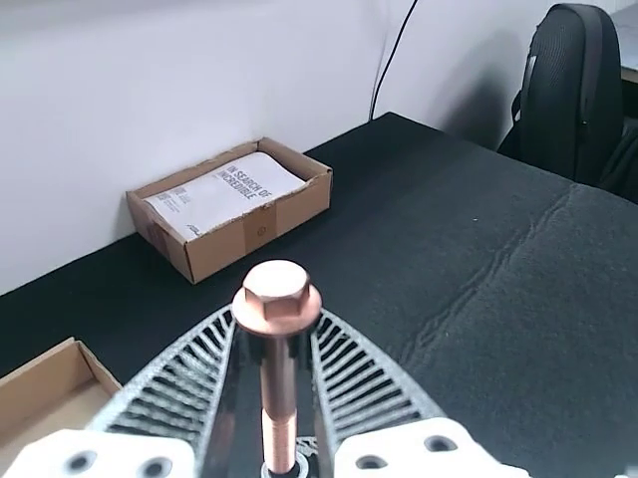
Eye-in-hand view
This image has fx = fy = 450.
Operator: Which one is less deep in the scene, the spot at 350,97 or the spot at 600,36?
Robot: the spot at 350,97
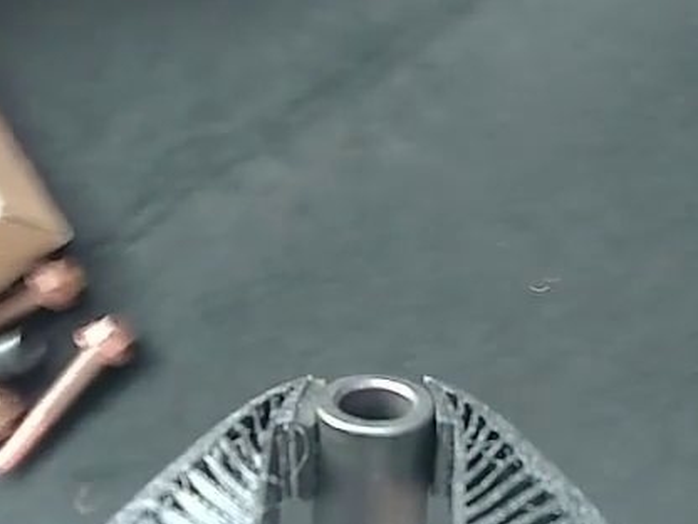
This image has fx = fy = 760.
Operator: Which one is less deep in the scene, the sleeve @ 373,513 or the spot at 83,445?
Robot: the sleeve @ 373,513
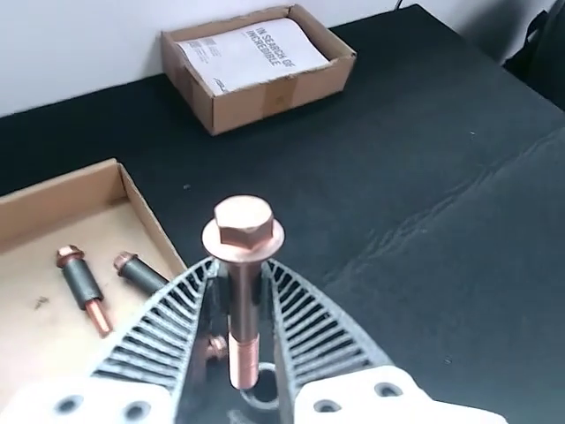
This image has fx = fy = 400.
Operator: Which one is less deep in the scene, the spot at 124,183 or the bolt @ 243,231?
Robot: the bolt @ 243,231
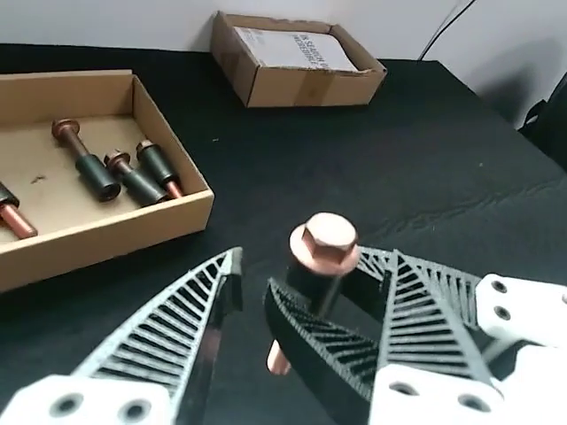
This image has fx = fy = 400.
Operator: Which one is less deep in the scene, the spot at 381,111 or the box @ 301,84?
Robot: the box @ 301,84
